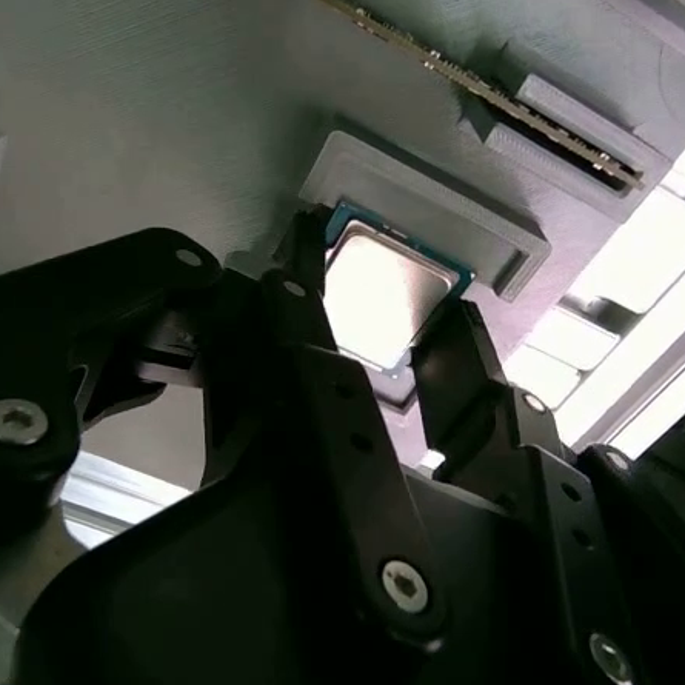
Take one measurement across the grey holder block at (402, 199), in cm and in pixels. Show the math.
Real size ~ 5.8 cm
Endpoints: (317, 157), (539, 267)
Apparent size = sqrt((539 - 317)**2 + (267 - 157)**2) = 248 px
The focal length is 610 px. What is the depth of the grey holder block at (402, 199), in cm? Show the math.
Distance = focal length * real size / apparent size = 610 * 5.8 / 248 = 14.3 cm
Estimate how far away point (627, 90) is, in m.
0.132
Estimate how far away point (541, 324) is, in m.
0.174
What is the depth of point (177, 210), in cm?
15.2
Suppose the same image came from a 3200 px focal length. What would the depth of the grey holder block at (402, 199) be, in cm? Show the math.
Distance = focal length * real size / apparent size = 3200 * 5.8 / 248 = 74.8 cm
